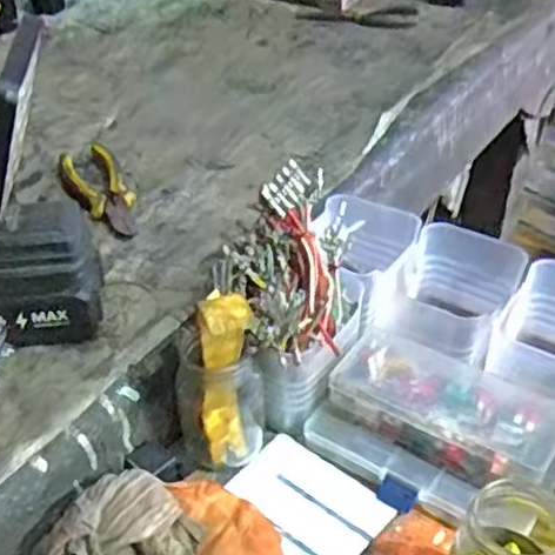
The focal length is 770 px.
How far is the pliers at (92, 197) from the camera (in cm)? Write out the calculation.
Edge pixels: (69, 155), (116, 237)
Actual span parallel to the image plane ≈ 9.2 cm
Span in pixels = sqrt((116 - 69)^2 + (237 - 155)^2) = 95 px
Depth = focal length * actual span / span in pixels = 770 * 9.2 / 95 = 74.6 cm
